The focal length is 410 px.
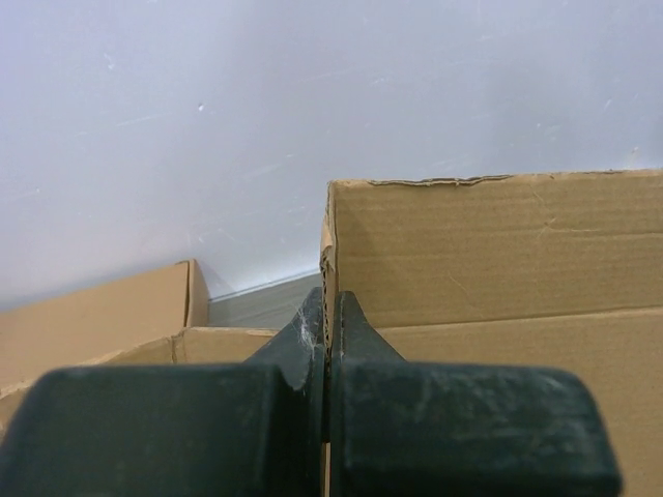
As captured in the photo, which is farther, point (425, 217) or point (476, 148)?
point (476, 148)

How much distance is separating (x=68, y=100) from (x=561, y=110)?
1.897 ft

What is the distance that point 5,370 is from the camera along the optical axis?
0.395 m

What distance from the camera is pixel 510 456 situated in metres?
0.030

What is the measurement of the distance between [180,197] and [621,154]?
2.024ft

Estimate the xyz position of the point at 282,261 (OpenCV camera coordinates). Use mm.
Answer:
(-67, 15, 548)

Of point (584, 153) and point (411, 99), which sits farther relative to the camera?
point (584, 153)

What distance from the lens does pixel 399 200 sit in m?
0.145

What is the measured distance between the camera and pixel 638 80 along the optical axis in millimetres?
532

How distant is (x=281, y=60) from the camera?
16.58 inches

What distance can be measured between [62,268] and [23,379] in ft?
0.493

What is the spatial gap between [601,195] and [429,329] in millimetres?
82

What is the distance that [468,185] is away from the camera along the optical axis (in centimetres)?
14.6

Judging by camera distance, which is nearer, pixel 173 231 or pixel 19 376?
pixel 19 376

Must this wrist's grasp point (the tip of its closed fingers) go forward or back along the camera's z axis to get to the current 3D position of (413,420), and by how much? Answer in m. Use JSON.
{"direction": "back", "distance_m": 0.117}

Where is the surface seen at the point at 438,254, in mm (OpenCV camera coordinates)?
(40, 1, 154)

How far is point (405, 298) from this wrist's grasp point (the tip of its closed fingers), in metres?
0.032

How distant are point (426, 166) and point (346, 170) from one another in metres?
0.106

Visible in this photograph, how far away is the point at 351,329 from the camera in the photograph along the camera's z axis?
0.341 ft

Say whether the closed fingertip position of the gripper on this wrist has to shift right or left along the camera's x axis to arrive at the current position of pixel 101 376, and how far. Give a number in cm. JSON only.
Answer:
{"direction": "left", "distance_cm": 1.8}

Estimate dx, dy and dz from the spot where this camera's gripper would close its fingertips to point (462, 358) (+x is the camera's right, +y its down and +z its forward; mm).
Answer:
(57, 29, 20)

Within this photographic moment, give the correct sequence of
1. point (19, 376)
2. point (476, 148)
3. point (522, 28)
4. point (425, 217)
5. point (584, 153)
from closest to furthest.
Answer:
point (425, 217) < point (19, 376) < point (522, 28) < point (476, 148) < point (584, 153)

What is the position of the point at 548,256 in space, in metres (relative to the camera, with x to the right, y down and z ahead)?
(0.085, 0.002, 0.158)

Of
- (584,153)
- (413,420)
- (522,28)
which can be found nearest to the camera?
(413,420)

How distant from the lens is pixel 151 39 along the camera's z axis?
38.5 cm

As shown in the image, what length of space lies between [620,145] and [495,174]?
0.654 ft

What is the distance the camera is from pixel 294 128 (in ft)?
1.513
